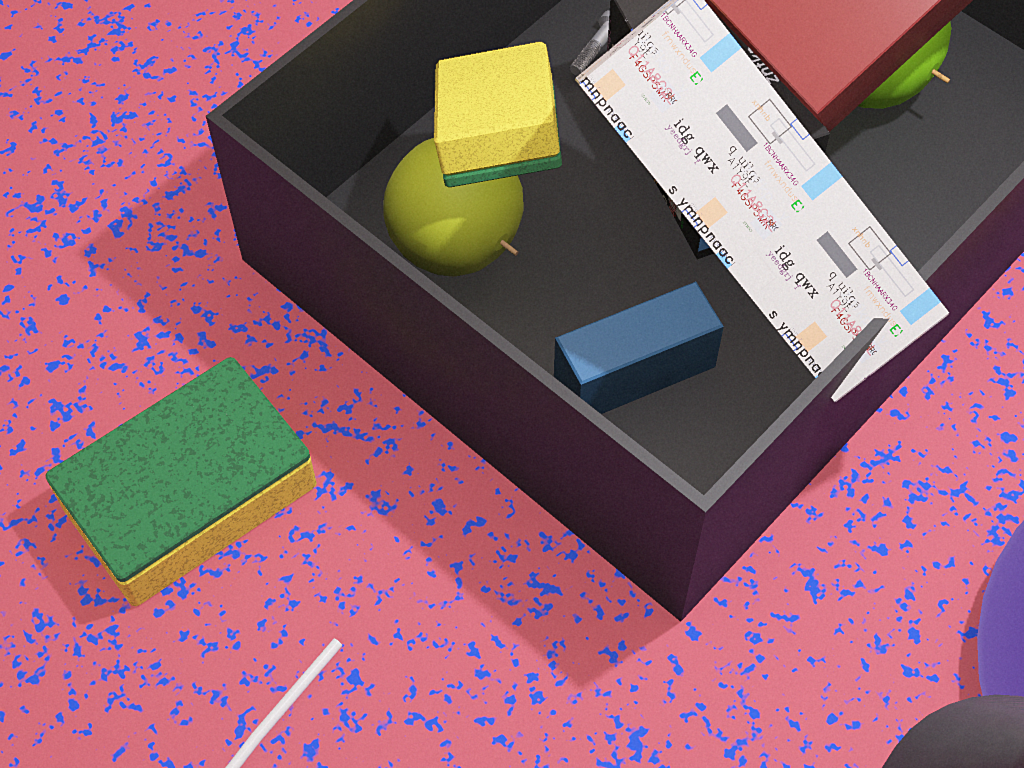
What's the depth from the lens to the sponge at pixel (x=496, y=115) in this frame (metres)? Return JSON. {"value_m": 0.786}
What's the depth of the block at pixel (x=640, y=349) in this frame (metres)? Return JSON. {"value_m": 0.805}
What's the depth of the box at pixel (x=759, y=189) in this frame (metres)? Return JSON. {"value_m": 0.714}
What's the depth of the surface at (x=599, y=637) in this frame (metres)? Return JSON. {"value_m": 0.779}
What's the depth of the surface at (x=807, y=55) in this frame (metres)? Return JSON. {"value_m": 0.793}
